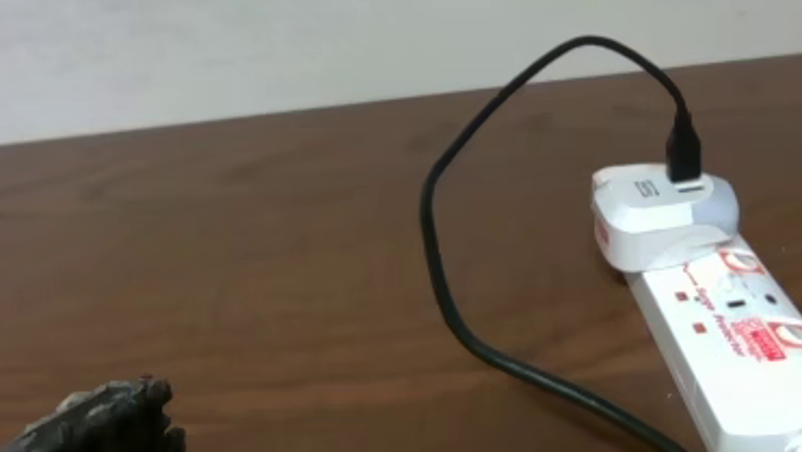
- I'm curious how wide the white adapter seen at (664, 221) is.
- The real width of the white adapter seen at (664, 221) is roughly 70 mm.
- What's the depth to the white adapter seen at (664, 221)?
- Along the camera's viewing axis, the white adapter seen at (664, 221) is 340 mm out.
